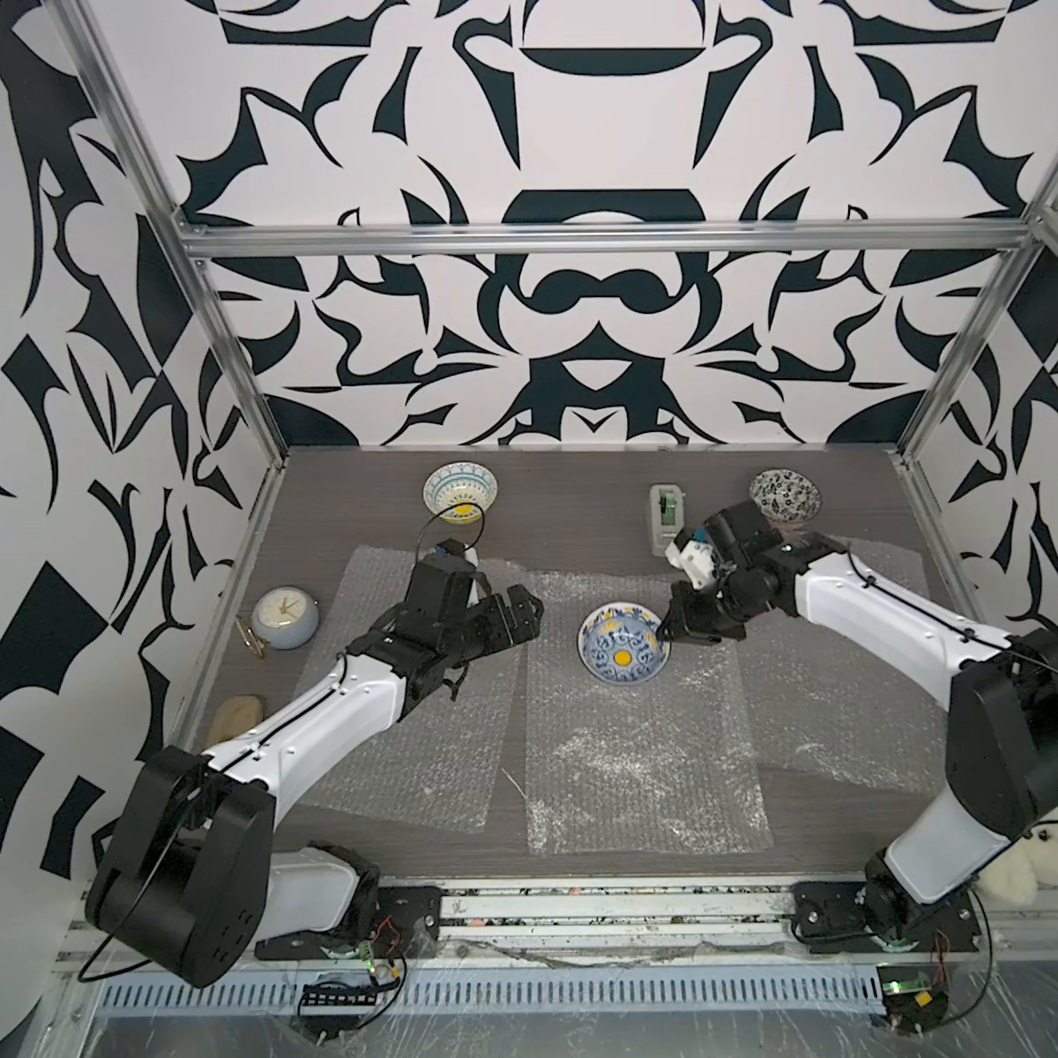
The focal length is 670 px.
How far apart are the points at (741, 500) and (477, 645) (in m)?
0.34
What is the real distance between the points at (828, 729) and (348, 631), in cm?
68.8
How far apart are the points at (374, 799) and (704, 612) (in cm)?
47.3
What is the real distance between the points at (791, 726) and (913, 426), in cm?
64.9
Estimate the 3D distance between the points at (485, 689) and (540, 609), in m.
0.17
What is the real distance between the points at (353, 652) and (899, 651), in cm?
47.1
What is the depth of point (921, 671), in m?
0.53
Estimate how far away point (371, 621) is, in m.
1.00
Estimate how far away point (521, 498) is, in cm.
109.6
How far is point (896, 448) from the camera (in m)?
1.27
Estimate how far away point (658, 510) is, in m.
1.09
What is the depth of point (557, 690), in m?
0.93
